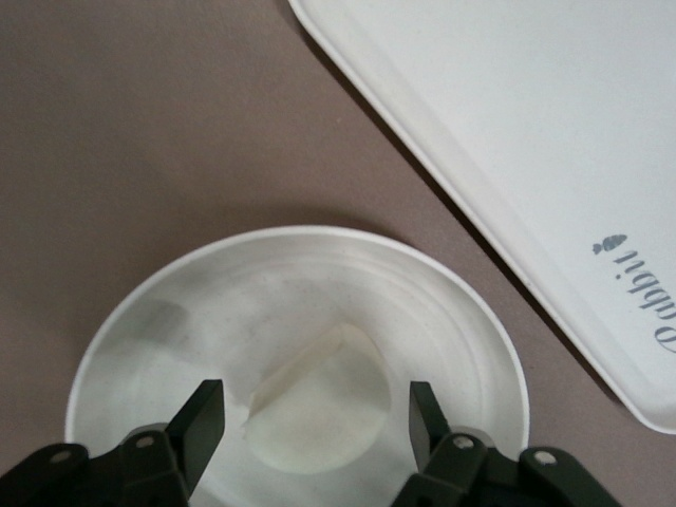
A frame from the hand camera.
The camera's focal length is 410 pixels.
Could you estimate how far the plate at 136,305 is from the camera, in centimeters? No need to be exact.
Approximately 16 cm
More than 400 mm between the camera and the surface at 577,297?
Nope
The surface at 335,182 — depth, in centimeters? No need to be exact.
Approximately 18 cm
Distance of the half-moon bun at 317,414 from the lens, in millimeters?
Approximately 195 mm
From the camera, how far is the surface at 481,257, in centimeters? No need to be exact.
Approximately 19 cm
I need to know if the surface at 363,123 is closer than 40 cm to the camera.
Yep
